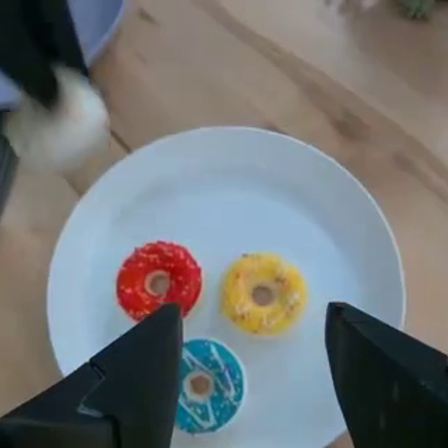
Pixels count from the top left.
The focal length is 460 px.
1. With the camera's rightward direction counted as positive, is the sideways correction the gripper needs to line up with the red donut located at (x=158, y=277) negative or positive?
a. positive
b. negative
b
2. If the robot's leftward approach in the camera view was meant to end in line with the red donut located at (x=158, y=277), which error did it make, overshot or stopped short?
a. stopped short
b. overshot
a
3. If I flick the white plate located at (x=104, y=240) sideways toward whichever left-or-right border of the image is farthest, does it go right or left?
a. left
b. right
b
